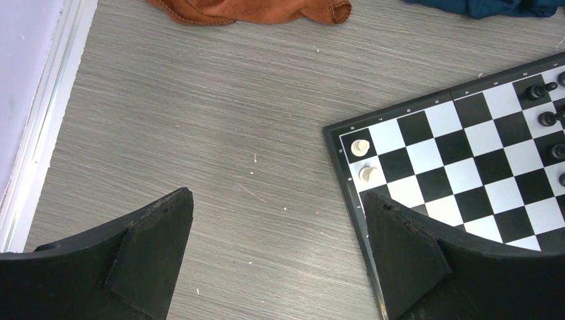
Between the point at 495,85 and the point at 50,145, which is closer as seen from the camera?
the point at 495,85

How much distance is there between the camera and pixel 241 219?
12.99 inches

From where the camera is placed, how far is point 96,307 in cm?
7.3

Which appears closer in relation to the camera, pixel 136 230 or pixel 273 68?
pixel 136 230

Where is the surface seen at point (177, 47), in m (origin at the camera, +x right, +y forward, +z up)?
(-0.126, 0.345, 0.138)

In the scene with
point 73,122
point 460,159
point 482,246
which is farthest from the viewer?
point 73,122

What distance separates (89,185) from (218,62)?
21.5cm

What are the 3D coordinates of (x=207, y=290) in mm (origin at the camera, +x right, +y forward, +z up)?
(-86, 328, -147)

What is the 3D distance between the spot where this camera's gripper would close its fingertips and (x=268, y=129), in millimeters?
193

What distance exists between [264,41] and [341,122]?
134 mm

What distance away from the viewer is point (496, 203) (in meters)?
0.298

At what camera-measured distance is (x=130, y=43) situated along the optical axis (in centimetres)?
35.0

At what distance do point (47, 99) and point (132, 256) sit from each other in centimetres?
40.0

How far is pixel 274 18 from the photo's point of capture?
33.1 cm

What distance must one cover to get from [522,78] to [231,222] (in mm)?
352

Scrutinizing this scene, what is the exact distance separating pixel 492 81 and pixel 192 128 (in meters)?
0.335

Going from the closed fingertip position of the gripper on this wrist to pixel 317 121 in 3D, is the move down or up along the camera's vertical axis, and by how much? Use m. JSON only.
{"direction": "up", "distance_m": 0.064}

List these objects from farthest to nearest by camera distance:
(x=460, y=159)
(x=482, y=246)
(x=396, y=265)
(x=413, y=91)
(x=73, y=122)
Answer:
(x=73, y=122), (x=413, y=91), (x=460, y=159), (x=396, y=265), (x=482, y=246)

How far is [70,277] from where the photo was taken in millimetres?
63

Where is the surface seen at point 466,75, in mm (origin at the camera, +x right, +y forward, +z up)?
(208, 322, 97)

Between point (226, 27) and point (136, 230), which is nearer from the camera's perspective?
point (136, 230)

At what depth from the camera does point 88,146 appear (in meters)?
0.346

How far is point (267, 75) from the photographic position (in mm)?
337

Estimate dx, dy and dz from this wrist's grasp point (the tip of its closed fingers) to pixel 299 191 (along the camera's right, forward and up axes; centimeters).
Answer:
(2.2, 17.8, -1.6)

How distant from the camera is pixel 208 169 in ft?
1.100

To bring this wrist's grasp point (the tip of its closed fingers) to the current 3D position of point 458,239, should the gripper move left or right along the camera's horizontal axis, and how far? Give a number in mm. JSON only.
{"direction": "right", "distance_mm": 52}

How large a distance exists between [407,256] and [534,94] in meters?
0.313
